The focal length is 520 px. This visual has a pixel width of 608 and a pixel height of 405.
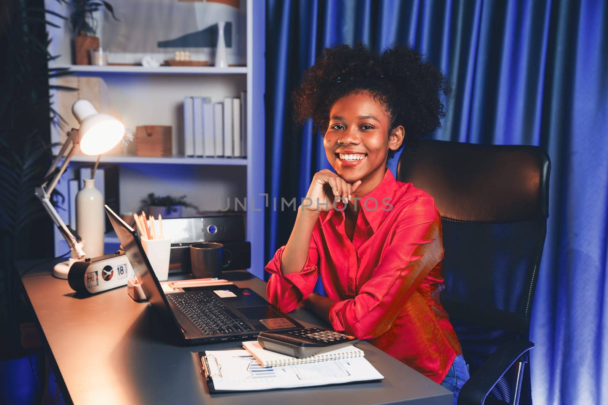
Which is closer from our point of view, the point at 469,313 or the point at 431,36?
the point at 469,313

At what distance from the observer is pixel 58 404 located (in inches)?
78.9

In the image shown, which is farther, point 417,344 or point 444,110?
point 444,110

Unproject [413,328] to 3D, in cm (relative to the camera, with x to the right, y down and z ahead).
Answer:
(26, 30, 122)

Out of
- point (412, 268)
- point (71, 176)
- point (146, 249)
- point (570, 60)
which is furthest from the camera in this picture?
point (71, 176)

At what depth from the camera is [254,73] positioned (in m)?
2.34

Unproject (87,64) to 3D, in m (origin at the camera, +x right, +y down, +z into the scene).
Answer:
(-0.97, -0.62, 2.34)

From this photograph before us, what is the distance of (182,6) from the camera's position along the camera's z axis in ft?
7.94

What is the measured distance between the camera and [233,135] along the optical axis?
7.54 ft

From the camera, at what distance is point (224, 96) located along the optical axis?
2.50 metres

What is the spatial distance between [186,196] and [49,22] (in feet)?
3.11

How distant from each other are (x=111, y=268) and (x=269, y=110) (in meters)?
1.16

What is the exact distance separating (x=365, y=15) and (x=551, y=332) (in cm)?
149

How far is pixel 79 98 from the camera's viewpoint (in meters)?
2.24

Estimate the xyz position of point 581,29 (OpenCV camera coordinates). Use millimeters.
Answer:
(1032, -646, 1936)

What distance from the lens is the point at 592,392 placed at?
6.64 feet

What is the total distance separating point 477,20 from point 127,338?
1.75 meters

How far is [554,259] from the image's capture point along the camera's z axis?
2.06m

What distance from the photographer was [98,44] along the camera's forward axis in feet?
7.66

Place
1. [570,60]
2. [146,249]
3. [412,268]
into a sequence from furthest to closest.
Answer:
[570,60] > [146,249] > [412,268]

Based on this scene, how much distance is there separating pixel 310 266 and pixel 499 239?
0.50 metres

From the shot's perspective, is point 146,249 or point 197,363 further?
point 146,249

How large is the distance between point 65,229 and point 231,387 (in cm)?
95
